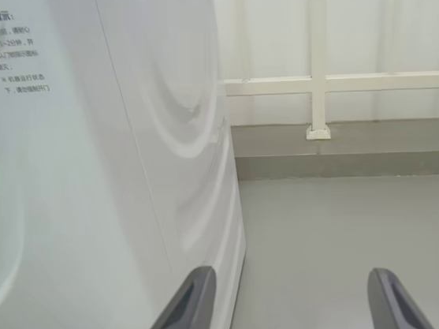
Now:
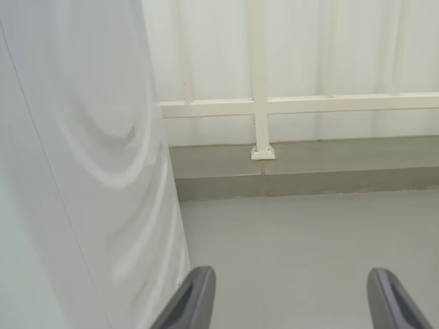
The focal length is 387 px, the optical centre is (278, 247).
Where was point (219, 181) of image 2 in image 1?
[273, 161]
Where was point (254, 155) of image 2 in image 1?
[309, 134]
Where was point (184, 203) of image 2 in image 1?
[242, 182]
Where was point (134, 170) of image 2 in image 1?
[200, 143]
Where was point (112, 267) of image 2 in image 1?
[180, 237]
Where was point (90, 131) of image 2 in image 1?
[165, 99]
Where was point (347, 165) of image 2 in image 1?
[406, 146]
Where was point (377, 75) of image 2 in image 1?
out of view
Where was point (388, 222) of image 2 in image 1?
out of view
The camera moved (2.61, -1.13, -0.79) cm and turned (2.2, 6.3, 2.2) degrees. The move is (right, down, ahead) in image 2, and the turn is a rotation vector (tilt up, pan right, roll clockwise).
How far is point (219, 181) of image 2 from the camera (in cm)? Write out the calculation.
Match in image 1: (273, 161)
Lens distortion: small
With the camera's turn undone = (273, 161) rotated by (-2.2, -6.3, -2.2) degrees = (227, 177)
Shift in x = 227 - 219 = 8 px, too small to triangulate
Depth ~ 110.0 cm
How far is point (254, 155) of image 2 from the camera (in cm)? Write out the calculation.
Match in image 1: (309, 134)
Lens distortion: small
With the camera's turn undone = (309, 134) rotated by (-2.2, -6.3, -2.2) degrees = (262, 150)
Shift in x = 262 - 254 = 8 px, too small to triangulate
Depth ~ 116.1 cm
